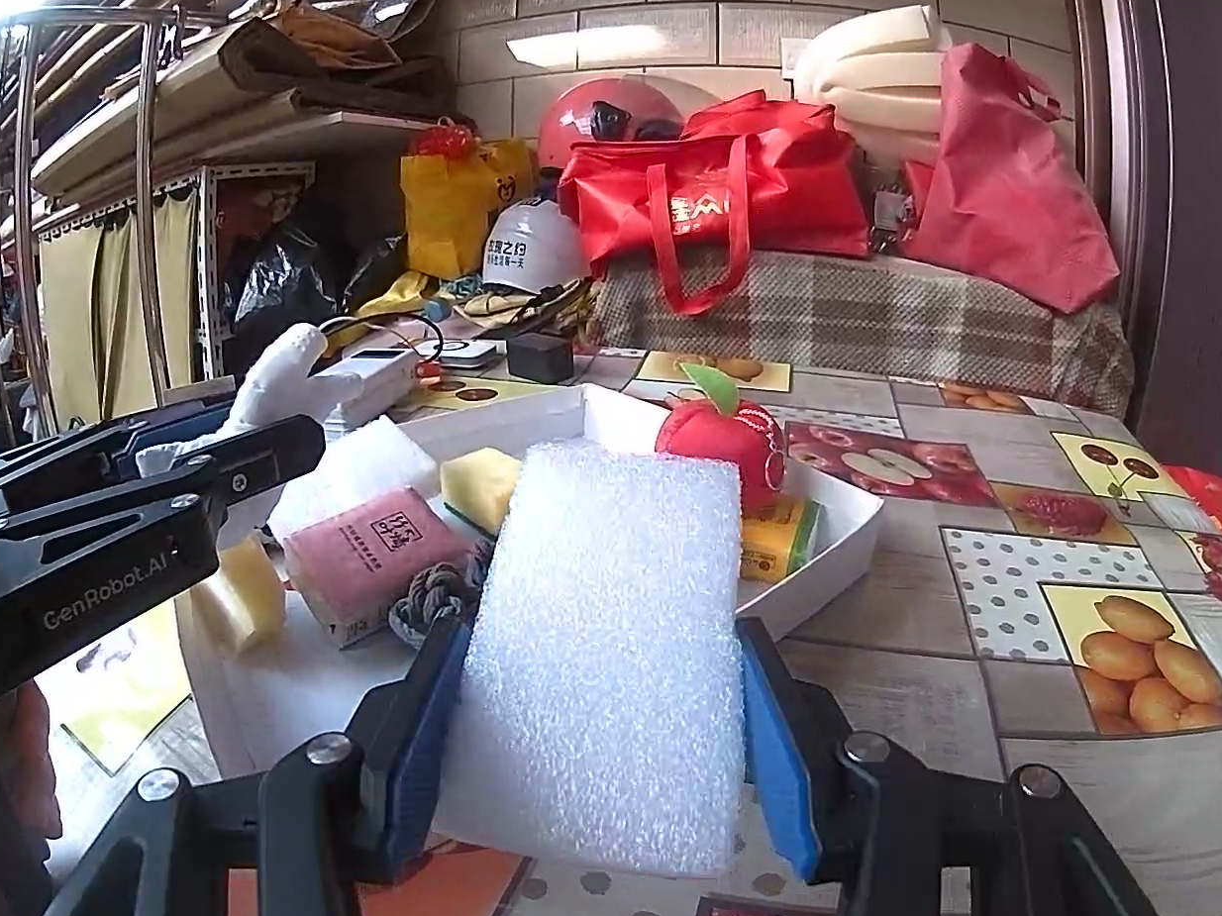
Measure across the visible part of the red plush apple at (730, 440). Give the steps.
True span ≈ 6.1 cm
Opposite edges: (680, 404), (783, 478)
Span in pixels = √((783 − 680)² + (478 − 404)²) = 127 px
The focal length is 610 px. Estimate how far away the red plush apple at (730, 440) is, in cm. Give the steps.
Depth = focal length × true span ÷ span in pixels = 610 × 6.1 ÷ 127 = 29.3 cm
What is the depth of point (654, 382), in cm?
60.1
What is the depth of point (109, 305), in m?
1.09
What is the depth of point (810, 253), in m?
0.71
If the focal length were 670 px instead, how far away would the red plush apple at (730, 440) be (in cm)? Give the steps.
Depth = focal length × true span ÷ span in pixels = 670 × 6.1 ÷ 127 = 32.2 cm
